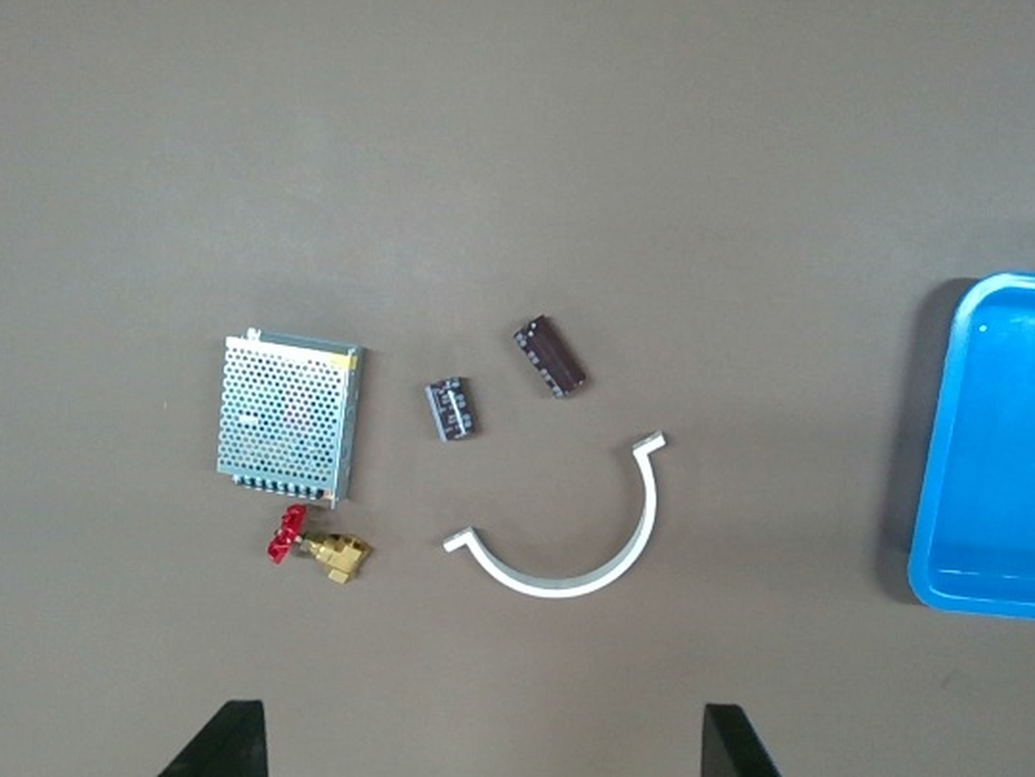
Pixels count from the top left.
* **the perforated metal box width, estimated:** 10.5 centimeters.
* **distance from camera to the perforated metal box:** 58.0 centimeters.
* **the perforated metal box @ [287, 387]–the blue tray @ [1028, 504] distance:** 60.2 centimeters.
